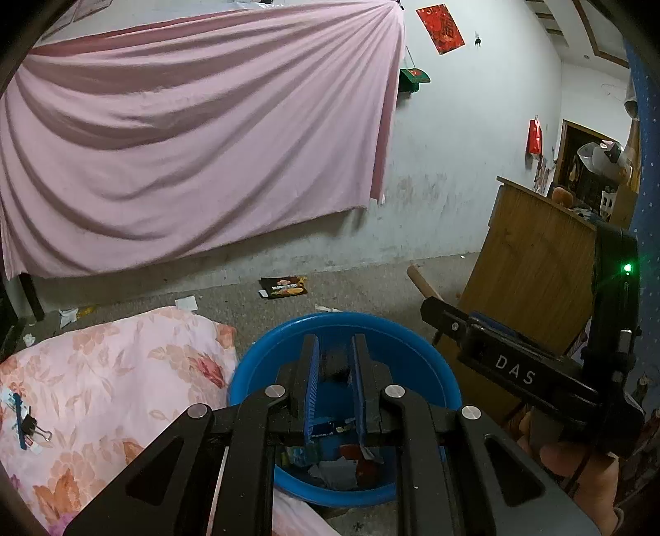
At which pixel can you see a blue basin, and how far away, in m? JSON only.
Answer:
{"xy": [421, 363], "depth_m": 0.318}

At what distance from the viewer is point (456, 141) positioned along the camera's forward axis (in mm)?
1235

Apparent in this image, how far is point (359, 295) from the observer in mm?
1210

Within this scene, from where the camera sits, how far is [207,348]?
26.8 centimetres

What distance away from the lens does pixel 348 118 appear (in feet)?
2.862

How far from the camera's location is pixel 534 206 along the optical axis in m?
0.461

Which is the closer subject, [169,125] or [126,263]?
[169,125]

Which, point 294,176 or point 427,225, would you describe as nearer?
point 294,176

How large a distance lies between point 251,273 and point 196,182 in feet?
1.672

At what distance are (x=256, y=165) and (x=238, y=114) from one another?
20.9cm

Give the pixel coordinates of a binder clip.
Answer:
[35, 429]

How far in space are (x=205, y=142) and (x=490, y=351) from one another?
3.104ft

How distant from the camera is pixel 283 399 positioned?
2.88 inches

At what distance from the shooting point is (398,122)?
40.80 inches

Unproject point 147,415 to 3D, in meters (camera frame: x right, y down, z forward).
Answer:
(-0.151, 0.112, 0.144)

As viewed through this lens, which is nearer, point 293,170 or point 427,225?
point 293,170

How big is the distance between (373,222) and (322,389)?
40.40 inches

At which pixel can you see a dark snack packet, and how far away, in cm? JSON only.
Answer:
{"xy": [285, 287], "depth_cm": 117.1}

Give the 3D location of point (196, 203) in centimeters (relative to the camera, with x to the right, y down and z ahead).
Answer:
(-48.4, -27.1, 78.6)

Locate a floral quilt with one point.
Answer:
(103, 392)

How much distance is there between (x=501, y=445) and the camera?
47 mm
